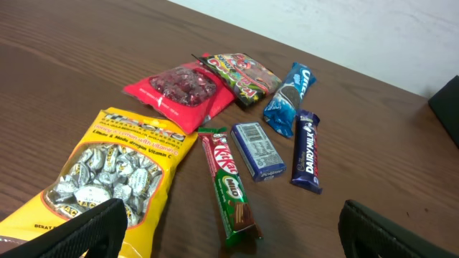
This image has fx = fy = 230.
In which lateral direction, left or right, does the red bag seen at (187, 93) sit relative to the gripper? Left, no doubt.
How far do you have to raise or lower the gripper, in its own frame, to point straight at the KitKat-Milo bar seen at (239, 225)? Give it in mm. Move the gripper 102 millimeters down.
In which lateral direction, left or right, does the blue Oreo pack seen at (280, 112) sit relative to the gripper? Right, no doubt.
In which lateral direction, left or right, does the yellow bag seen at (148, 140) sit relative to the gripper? Left, no doubt.
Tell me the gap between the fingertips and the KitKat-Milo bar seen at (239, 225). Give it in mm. roughly 131 millimeters
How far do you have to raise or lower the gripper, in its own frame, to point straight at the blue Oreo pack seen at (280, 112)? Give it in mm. Move the gripper 48 millimeters down.
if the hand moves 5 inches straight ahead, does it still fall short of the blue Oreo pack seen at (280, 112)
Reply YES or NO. YES
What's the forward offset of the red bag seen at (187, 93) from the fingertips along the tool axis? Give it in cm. Around 22.0 centimeters forward.
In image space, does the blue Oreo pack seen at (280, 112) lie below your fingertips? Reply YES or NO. NO.
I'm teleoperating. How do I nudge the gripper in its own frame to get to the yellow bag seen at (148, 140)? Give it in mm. You'd move 86 millimeters left, 46 millimeters down and 143 millimeters forward.
